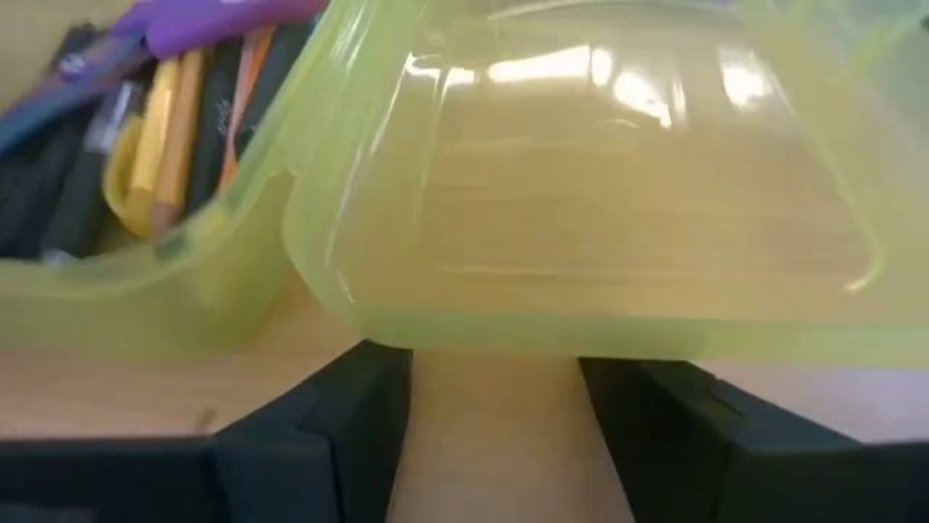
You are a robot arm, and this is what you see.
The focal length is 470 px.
In this wrist-cam shot, should you move up or down to point straight at the scissors at (131,45)? -> up
gripper has to go left to reach the scissors at (131,45)? Answer yes or no. -> Yes.
Tell me the distance between the camera and the pen at (182,128). Report lengths in inches. Leave out the unit. -> 5.9
how much left or right till im lined up with the pen at (182,128)
Report lengths in inches. Leave out the unit. Count right as positive. -> -4.0
how far forward must the claw go to be level with the scissors at (131,45)
Report lengths in inches. Leave out the unit. -> 3.5
